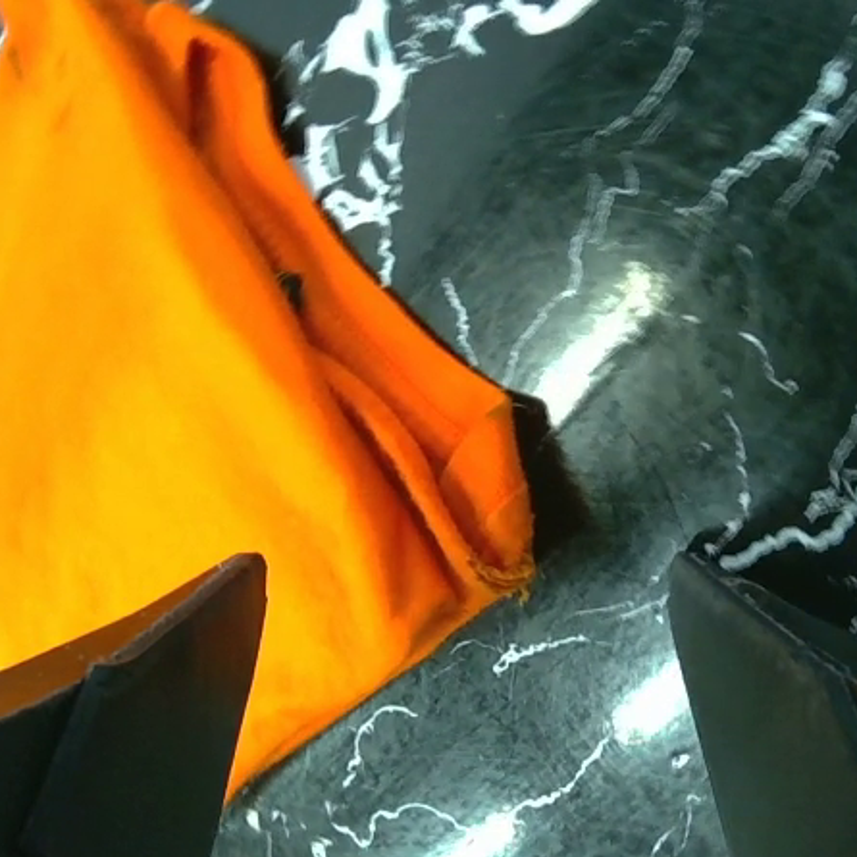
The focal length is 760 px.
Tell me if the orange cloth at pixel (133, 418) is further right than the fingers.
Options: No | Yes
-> No
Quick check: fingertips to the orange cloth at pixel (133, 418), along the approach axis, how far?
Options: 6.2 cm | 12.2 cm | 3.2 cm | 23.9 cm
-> 6.2 cm
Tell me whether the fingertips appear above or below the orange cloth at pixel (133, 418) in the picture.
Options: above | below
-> below
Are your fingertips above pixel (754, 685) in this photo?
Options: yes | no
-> yes
